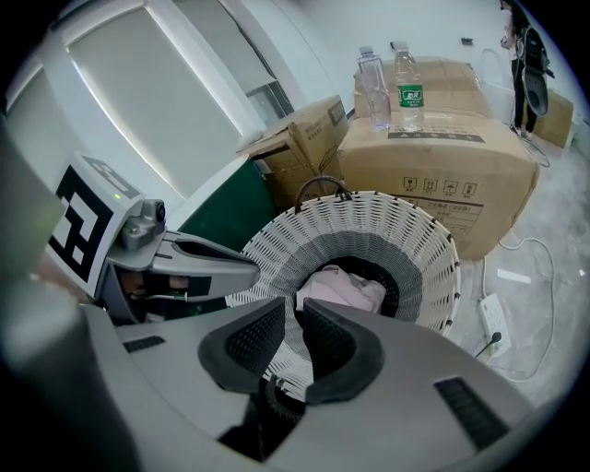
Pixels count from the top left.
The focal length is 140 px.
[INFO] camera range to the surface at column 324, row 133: 59.9 centimeters
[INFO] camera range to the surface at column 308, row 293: 43.0 centimeters
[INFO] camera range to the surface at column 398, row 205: 23.2 centimeters
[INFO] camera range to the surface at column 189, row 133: 78.4 centimeters
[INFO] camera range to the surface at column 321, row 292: 41.2 centimeters
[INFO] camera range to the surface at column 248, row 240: 55.2 centimeters
